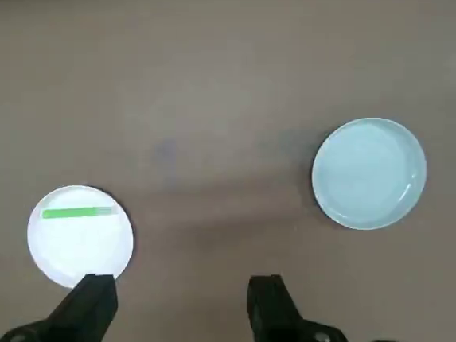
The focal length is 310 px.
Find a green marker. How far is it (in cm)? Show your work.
Position in the image: (77, 213)
Opposite edges: (41, 214), (114, 210)
Size in the image = sqrt((114 - 41)^2 + (214 - 210)^2) = 73 px
Actual size: about 12.8 cm
Depth = focal length * actual size / size in the image = 310 * 12.8 / 73 = 54.4 cm
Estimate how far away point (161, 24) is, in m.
0.497
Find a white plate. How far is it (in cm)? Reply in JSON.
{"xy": [80, 248], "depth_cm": 53.7}
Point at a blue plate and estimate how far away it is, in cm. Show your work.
Position in the image: (369, 184)
Opposite edges: (311, 173), (426, 173)
Size in the image = 426 - 311 = 115 px
Actual size: about 18.7 cm
Depth = focal length * actual size / size in the image = 310 * 18.7 / 115 = 50.4 cm
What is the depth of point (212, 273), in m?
0.541
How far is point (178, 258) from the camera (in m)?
0.540
